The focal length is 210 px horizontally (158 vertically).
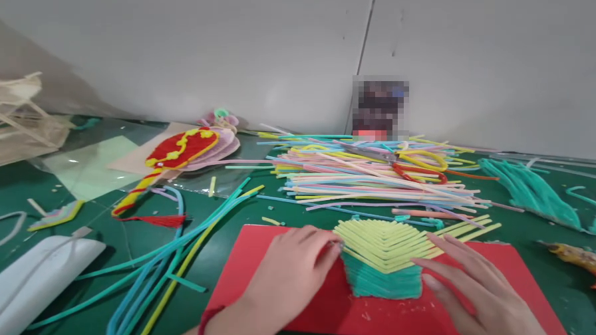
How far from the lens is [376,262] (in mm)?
235

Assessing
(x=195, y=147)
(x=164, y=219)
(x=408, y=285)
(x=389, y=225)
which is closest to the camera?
(x=408, y=285)

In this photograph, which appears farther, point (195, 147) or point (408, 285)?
point (195, 147)

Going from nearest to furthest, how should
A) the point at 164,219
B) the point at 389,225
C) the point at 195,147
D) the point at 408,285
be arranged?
the point at 408,285 → the point at 389,225 → the point at 164,219 → the point at 195,147

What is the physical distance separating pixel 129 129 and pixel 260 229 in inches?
19.42

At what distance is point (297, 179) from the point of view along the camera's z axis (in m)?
0.360

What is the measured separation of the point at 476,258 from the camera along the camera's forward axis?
16.6 cm

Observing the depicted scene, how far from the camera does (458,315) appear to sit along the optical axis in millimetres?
140

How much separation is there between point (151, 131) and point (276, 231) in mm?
457

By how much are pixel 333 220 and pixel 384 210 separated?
0.292 feet

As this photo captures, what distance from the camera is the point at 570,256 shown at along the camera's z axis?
0.225 metres

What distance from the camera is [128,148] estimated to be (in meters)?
0.493

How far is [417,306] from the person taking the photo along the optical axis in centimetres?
19.5

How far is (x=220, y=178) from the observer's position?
40.5cm

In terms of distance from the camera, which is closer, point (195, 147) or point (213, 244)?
point (213, 244)

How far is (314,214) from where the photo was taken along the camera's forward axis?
0.319 m

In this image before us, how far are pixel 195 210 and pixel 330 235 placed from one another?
23.8 centimetres

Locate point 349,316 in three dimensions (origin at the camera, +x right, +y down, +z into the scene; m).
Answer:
(0.057, 0.217, 0.194)

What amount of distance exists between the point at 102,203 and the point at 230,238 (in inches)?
9.46

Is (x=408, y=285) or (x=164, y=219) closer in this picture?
(x=408, y=285)

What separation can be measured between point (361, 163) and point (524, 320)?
0.302 metres

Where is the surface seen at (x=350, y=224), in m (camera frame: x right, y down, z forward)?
(0.077, 0.112, 0.284)

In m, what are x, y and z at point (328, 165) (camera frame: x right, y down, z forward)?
(0.055, -0.004, 0.361)
